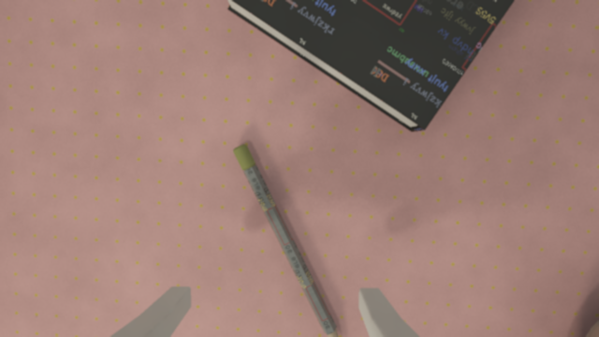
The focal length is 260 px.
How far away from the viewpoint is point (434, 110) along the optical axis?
135mm

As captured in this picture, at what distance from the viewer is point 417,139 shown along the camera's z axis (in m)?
0.155

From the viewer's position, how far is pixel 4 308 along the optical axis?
16.9cm

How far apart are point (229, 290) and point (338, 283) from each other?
0.068m

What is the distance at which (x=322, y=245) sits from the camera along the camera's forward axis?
161mm

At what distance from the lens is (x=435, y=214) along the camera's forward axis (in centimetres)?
15.8

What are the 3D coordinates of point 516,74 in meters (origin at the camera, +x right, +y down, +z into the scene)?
(0.125, -0.054, 0.151)

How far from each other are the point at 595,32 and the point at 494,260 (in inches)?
5.59

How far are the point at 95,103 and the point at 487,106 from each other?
231 mm

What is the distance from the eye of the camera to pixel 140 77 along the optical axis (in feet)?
0.509

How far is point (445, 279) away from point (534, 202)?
0.070m

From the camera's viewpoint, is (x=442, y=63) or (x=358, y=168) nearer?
(x=442, y=63)

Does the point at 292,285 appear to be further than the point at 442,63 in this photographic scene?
Yes

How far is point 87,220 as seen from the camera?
0.535 ft

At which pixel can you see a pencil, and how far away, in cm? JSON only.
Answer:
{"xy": [285, 240], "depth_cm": 15.3}

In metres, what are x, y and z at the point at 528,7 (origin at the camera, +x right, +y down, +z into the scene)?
(0.129, -0.090, 0.148)

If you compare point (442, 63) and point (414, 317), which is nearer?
point (442, 63)

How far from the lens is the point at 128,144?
15.9cm
